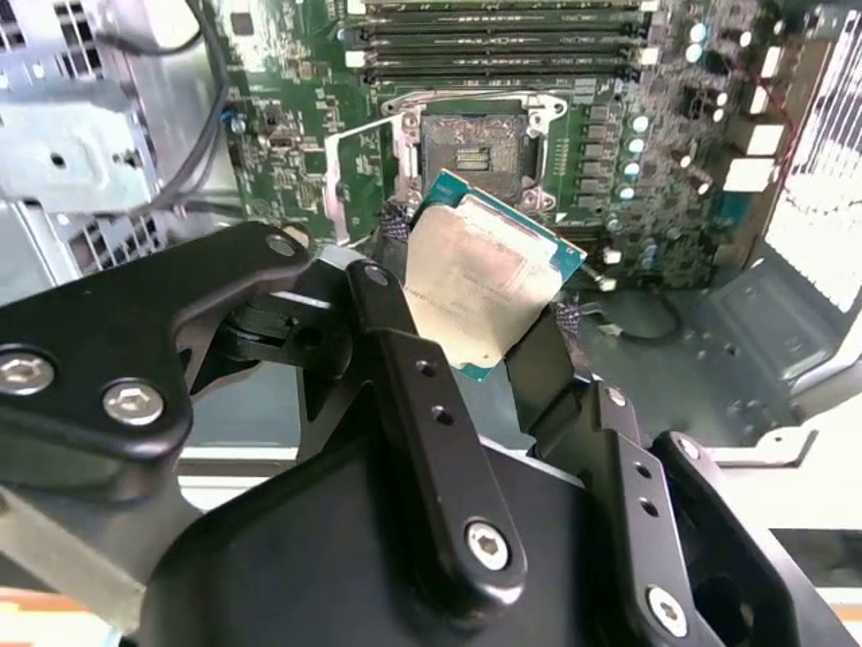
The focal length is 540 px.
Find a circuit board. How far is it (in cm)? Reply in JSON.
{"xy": [582, 111], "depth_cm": 29.6}
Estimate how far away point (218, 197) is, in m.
0.35
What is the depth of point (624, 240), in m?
0.33
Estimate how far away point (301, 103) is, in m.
0.30
